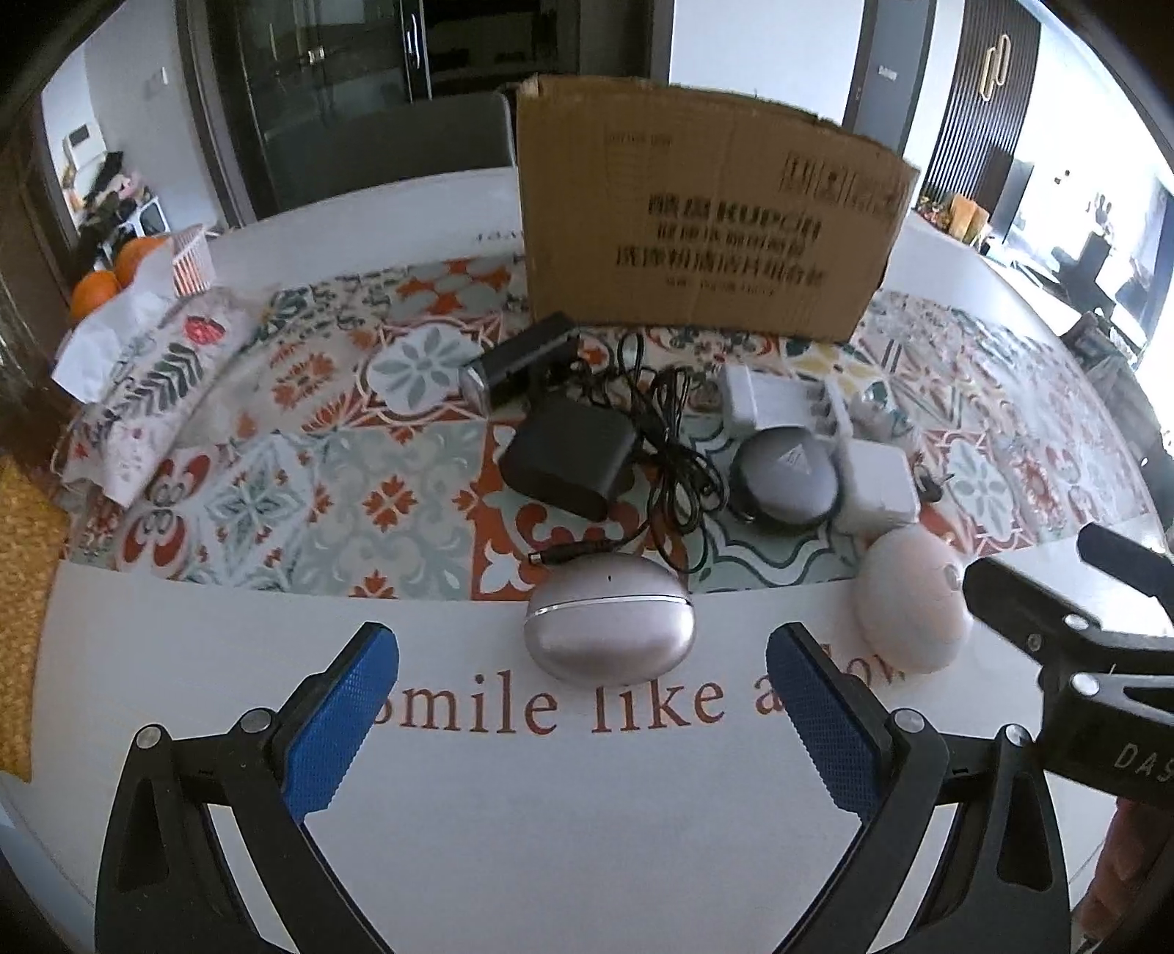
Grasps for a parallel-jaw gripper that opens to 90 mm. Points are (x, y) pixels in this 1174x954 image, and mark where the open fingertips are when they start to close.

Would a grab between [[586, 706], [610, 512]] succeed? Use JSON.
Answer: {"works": false, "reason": "blocked"}

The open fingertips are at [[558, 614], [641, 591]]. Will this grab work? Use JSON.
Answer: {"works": false, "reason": "too_narrow"}

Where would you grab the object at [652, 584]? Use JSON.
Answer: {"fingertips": [[497, 624], [697, 579]]}

